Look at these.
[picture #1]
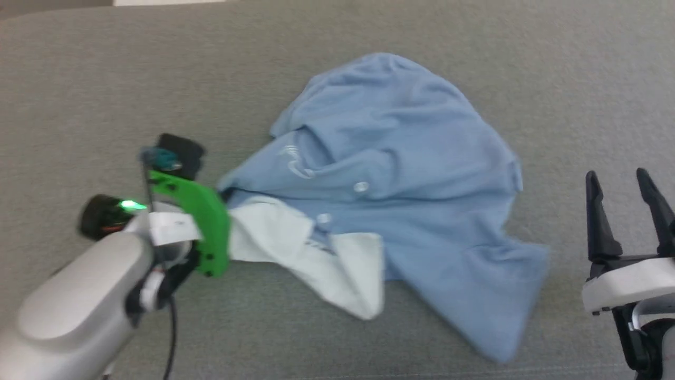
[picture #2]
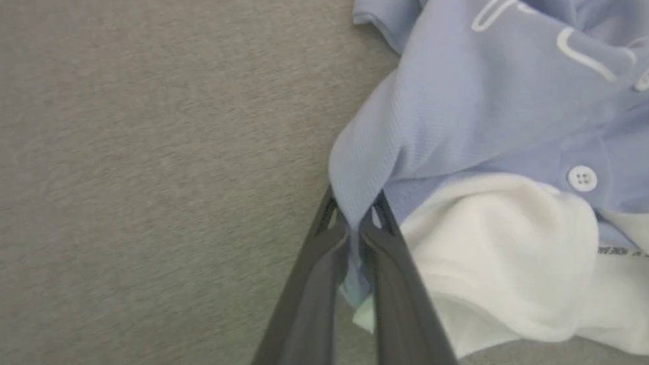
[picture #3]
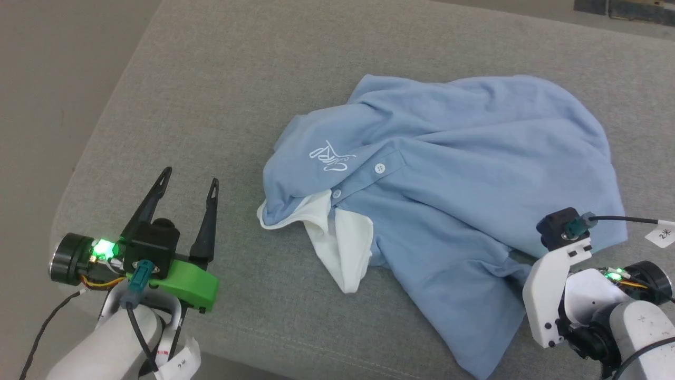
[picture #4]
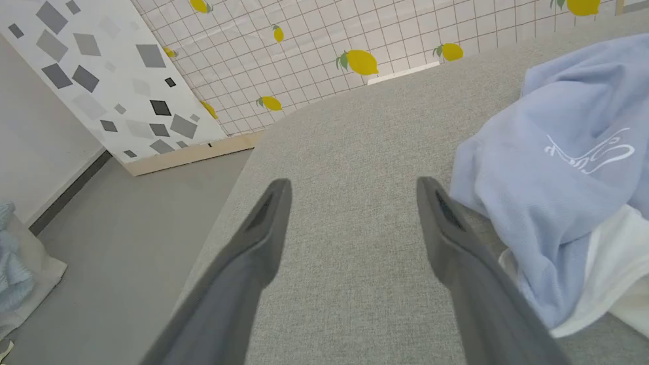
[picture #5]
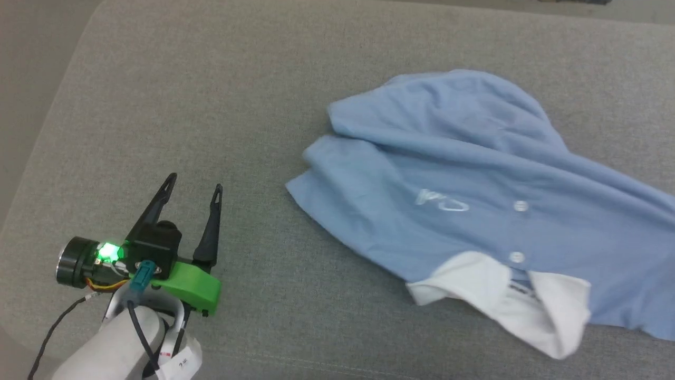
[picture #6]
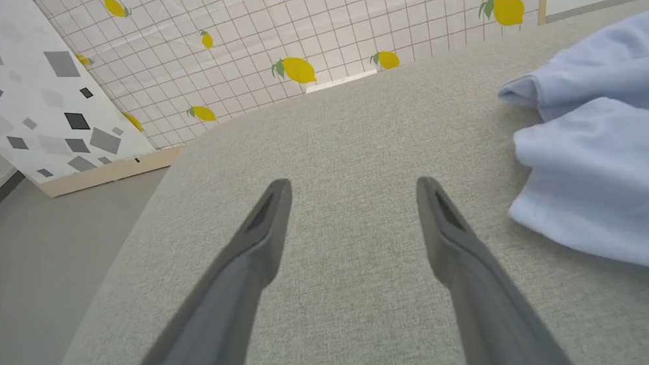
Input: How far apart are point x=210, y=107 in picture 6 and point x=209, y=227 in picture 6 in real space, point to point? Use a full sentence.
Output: In the real scene, point x=210, y=107 in picture 6 and point x=209, y=227 in picture 6 are separated by 79.0 cm, point to point.
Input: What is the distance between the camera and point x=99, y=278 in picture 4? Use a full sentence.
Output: Measured from the camera, point x=99, y=278 in picture 4 is 102.4 cm away.
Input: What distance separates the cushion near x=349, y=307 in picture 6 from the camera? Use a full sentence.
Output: The cushion near x=349, y=307 in picture 6 lies at roughly 19.5 cm from the camera.
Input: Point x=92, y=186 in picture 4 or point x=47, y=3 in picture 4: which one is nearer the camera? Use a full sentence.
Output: Looking at point x=92, y=186 in picture 4 and point x=47, y=3 in picture 4, the camera sits closer to point x=47, y=3 in picture 4.
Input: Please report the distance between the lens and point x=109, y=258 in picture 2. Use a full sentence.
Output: The estimated depth of point x=109, y=258 in picture 2 from the camera is 14.5 cm.
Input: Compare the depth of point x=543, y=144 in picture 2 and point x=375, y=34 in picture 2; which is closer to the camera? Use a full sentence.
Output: Comparing how far point x=543, y=144 in picture 2 and point x=375, y=34 in picture 2 are from the camera, the nearer is point x=543, y=144 in picture 2.
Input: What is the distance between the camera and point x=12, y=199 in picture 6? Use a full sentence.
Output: The camera is separated from point x=12, y=199 in picture 6 by 140.5 cm.
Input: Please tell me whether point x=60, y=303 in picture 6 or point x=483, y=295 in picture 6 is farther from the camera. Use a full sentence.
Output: In terms of distance to the camera, between point x=60, y=303 in picture 6 and point x=483, y=295 in picture 6 the larger belongs to point x=60, y=303 in picture 6.
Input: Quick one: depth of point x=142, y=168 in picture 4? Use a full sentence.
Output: The depth at point x=142, y=168 in picture 4 is 137.6 cm.
